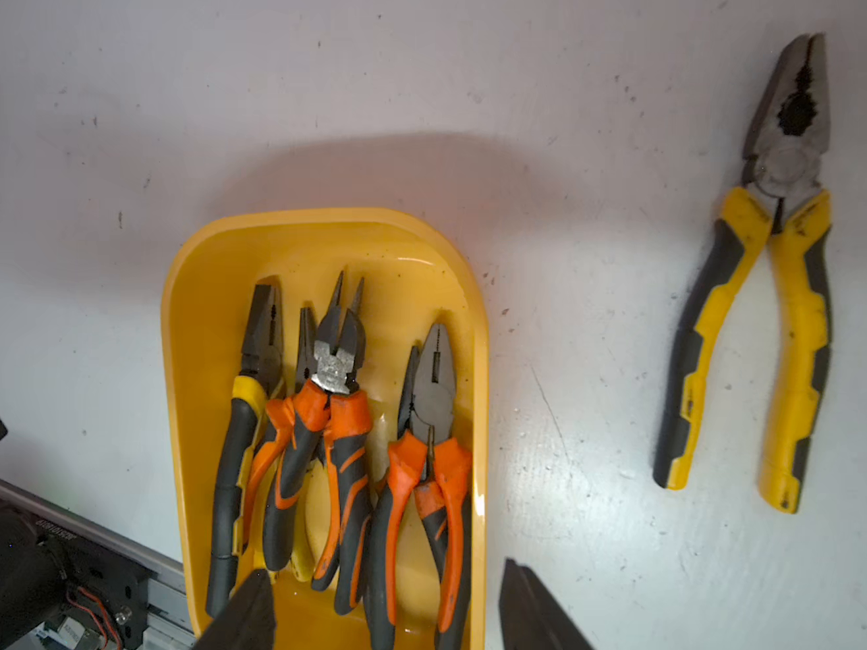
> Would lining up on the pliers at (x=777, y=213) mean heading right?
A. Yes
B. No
A
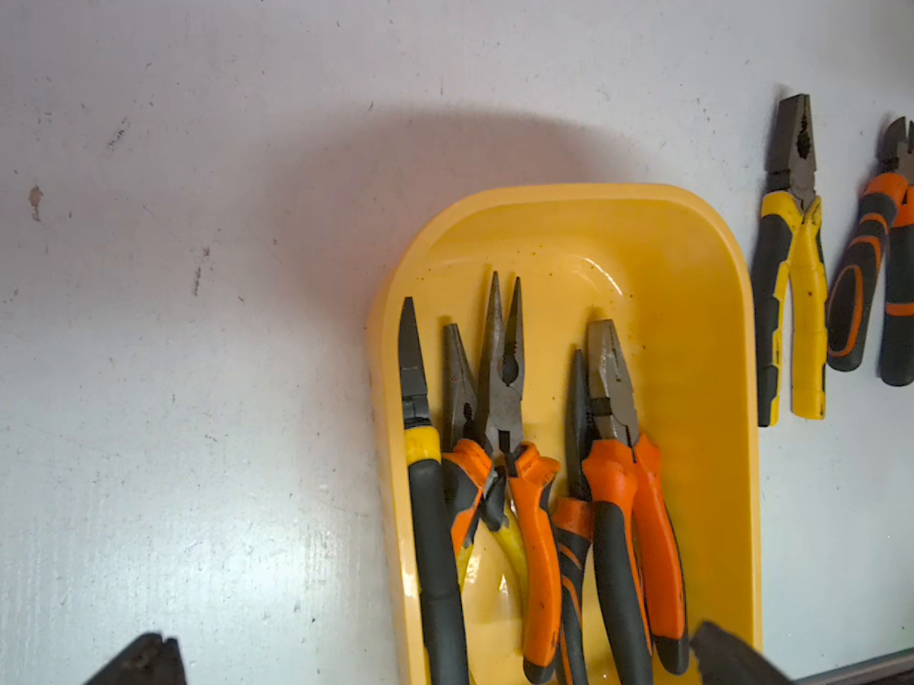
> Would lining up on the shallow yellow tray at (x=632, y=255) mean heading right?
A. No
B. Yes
B
